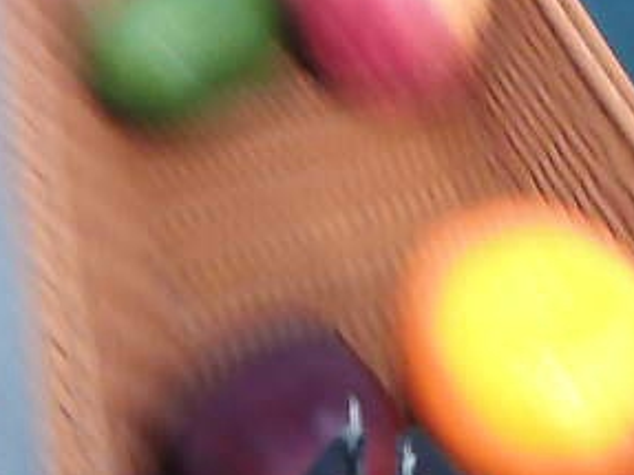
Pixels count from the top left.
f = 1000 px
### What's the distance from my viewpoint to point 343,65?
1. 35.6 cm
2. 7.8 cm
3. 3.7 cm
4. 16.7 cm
1

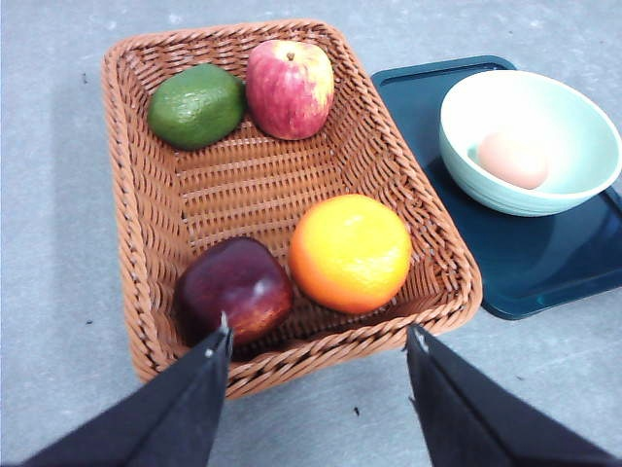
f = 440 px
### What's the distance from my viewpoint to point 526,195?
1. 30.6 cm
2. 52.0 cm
1

